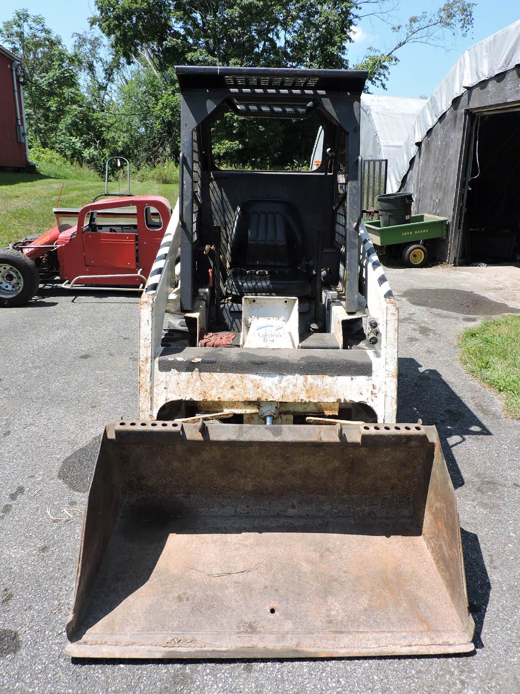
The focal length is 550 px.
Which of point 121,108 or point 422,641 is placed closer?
point 422,641

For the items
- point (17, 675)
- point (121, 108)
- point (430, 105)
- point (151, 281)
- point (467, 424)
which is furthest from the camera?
point (121, 108)

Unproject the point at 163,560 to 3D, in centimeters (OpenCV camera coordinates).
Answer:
(-50, 110, 287)

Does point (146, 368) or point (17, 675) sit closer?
point (17, 675)

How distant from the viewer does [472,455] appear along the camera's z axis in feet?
14.1

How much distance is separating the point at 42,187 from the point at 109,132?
1425 centimetres

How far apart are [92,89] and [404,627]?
1665 inches

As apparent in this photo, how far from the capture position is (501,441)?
14.9 feet

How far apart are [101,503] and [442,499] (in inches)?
68.1

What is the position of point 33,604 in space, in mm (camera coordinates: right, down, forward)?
(-1127, 1276, 2781)

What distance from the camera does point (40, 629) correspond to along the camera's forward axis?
2630mm

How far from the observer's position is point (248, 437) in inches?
118

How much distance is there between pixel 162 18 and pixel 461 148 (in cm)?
1786

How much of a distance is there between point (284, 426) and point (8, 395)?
343 cm

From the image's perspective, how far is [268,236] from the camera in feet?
16.7

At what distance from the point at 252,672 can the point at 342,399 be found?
1.61 meters

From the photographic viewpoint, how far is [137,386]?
5557 mm

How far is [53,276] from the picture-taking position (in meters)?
9.57

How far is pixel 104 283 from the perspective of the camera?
9289 millimetres

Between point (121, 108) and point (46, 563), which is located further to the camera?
point (121, 108)

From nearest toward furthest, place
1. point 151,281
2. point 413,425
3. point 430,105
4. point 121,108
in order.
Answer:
point 413,425, point 151,281, point 430,105, point 121,108

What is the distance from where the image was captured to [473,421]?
194 inches

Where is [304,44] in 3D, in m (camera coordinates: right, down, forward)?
(1.86, -12.72, 23.08)
